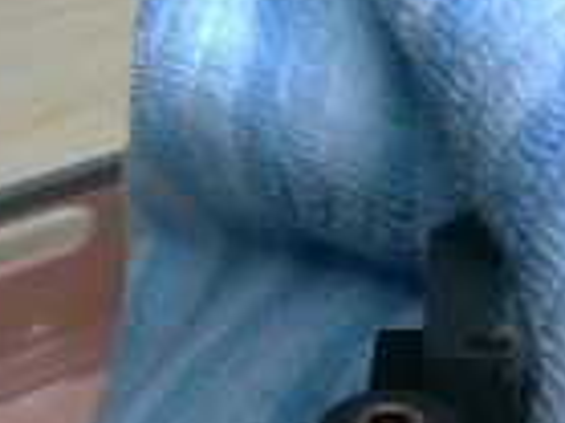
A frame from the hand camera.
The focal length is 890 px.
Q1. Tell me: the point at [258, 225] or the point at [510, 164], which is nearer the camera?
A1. The point at [510, 164].

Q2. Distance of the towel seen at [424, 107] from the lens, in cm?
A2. 10.6cm.

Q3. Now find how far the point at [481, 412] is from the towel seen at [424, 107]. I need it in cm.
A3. 4.3cm.

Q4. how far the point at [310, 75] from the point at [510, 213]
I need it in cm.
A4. 4.1cm.

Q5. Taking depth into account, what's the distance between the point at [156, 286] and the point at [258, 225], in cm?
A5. 2.5cm.

